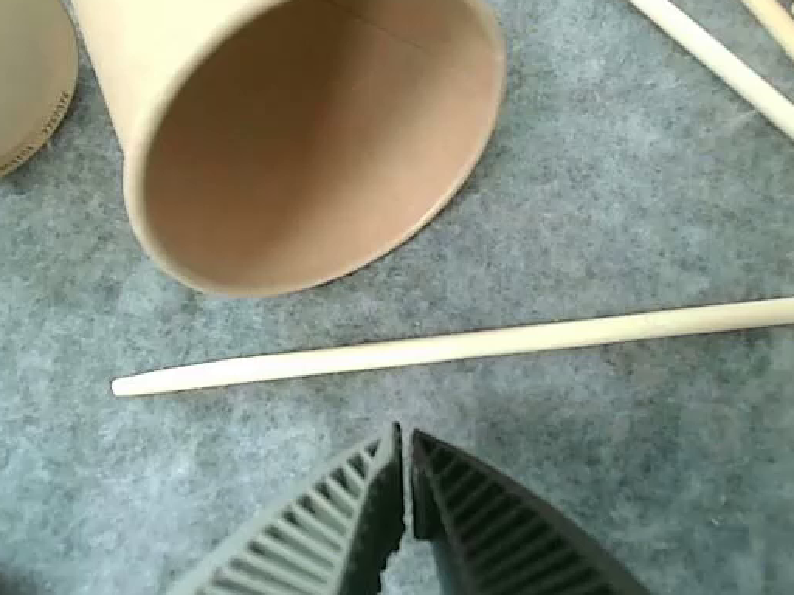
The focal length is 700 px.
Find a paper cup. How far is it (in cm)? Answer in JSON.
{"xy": [306, 99], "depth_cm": 17.2}
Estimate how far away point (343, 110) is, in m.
0.170
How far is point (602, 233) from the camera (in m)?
0.161
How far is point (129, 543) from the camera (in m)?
0.156
